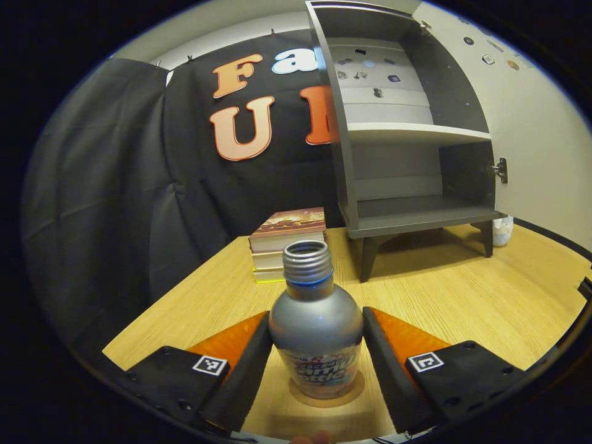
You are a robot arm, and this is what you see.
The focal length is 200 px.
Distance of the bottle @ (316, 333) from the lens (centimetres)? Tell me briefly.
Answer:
Looks like 9.6 cm.
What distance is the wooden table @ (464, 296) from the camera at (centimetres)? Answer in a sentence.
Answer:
The wooden table @ (464, 296) sits about 25.3 cm away.
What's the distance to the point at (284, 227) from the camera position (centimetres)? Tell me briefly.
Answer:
50.8 cm.
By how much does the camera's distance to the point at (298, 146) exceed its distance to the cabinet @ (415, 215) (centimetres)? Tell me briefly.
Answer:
Just about 41.5 cm.
